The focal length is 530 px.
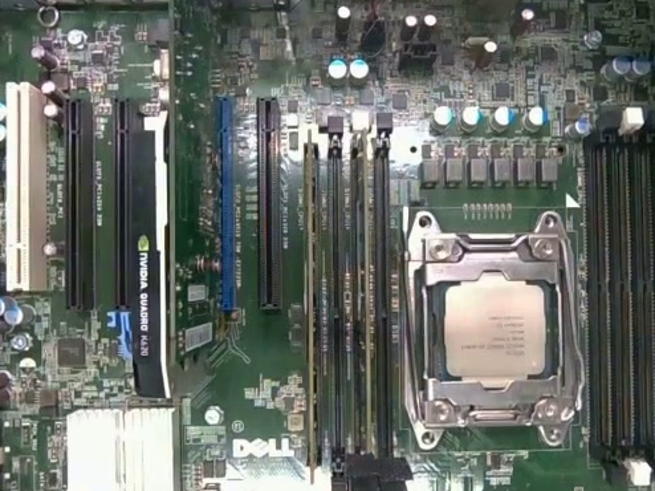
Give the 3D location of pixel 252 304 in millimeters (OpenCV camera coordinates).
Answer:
(-32, 26, 229)

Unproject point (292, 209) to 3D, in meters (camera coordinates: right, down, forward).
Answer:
(-0.015, -0.016, 0.232)

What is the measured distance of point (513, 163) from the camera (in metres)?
0.230

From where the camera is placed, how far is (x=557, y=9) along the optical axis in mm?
239

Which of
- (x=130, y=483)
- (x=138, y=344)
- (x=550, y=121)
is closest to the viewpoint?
(x=138, y=344)

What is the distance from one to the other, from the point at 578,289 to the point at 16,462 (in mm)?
257

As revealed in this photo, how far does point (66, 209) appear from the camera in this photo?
224 millimetres

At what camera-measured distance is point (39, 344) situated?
0.227m

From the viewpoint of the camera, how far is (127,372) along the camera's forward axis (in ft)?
0.743

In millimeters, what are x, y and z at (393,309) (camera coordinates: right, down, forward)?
(29, 28, 227)

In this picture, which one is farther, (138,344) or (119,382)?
(119,382)

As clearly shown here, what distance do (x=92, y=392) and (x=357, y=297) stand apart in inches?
4.80

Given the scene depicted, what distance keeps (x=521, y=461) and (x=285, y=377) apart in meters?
0.110

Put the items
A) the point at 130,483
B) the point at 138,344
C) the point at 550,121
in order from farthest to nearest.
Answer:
the point at 550,121
the point at 130,483
the point at 138,344

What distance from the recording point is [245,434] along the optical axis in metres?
0.224

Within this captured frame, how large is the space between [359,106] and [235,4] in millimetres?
69

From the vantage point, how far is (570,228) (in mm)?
231

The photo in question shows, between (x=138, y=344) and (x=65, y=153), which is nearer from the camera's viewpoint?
(x=138, y=344)

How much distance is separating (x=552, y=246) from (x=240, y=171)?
0.457ft

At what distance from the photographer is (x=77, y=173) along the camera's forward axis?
0.225 meters

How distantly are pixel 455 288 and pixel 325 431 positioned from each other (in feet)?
0.272

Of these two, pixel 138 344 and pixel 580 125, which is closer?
pixel 138 344

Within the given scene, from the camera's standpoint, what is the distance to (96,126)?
235 millimetres
